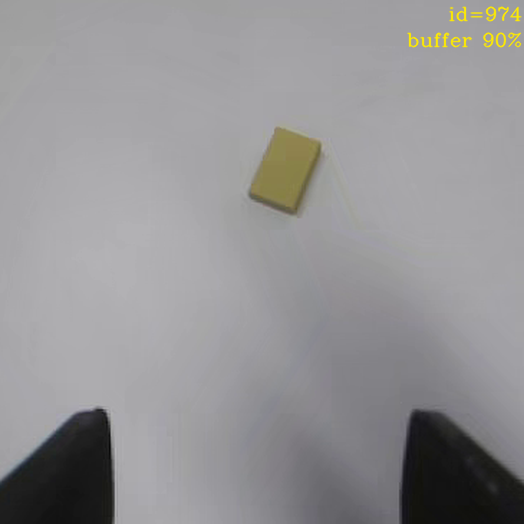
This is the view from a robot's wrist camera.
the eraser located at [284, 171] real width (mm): 22
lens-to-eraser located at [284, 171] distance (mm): 292
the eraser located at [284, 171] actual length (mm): 33
